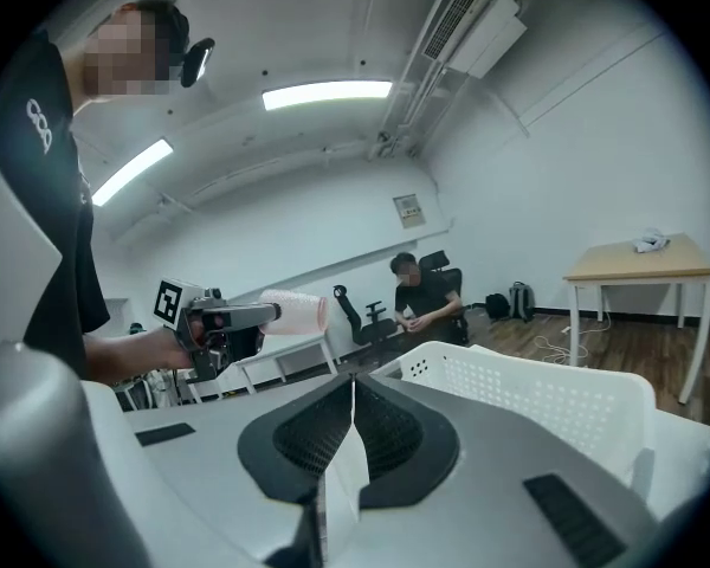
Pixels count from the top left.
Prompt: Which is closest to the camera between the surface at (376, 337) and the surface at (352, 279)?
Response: The surface at (376, 337).

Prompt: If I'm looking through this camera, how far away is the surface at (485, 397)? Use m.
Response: 0.23 m.

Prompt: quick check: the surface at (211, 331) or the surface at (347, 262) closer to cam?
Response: The surface at (211, 331).

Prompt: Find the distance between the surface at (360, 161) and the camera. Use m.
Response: 2.68 m.

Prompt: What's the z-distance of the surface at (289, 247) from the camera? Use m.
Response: 2.52 m.

